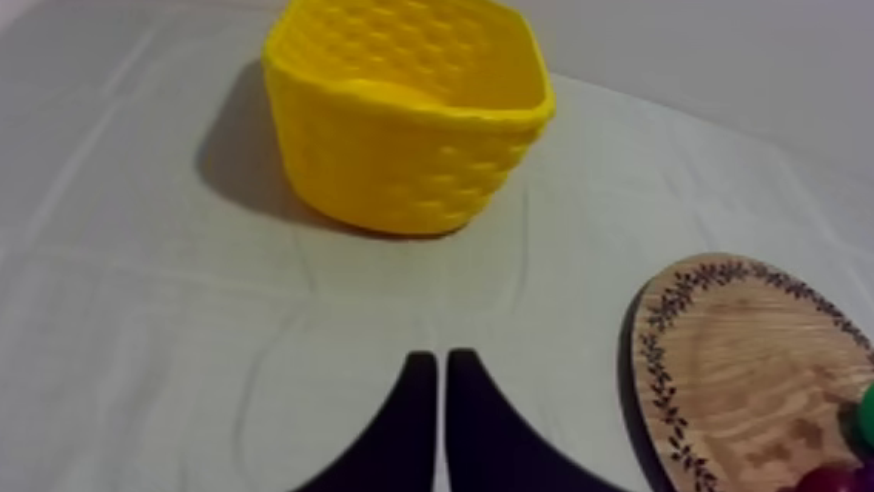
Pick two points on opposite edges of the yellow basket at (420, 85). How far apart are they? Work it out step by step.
True size: about 17.0 cm
Edges: (263, 56), (524, 149)
Size in the image = sqrt((524 - 263)^2 + (149 - 56)^2) = 277 px
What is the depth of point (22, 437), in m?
0.24
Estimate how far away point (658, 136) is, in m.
0.66
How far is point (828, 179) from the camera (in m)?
0.74
